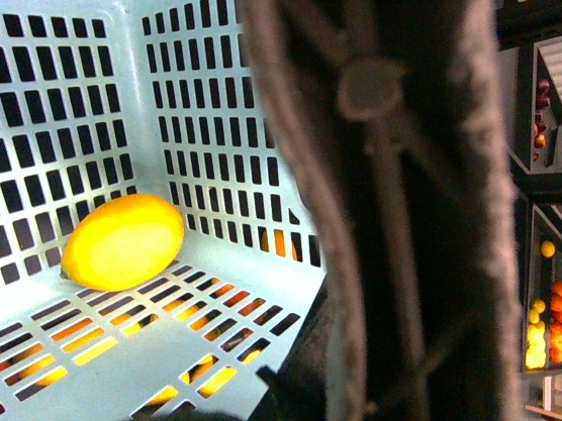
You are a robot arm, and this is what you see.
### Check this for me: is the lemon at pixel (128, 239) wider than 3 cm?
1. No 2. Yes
2.

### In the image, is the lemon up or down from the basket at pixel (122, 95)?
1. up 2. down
2.

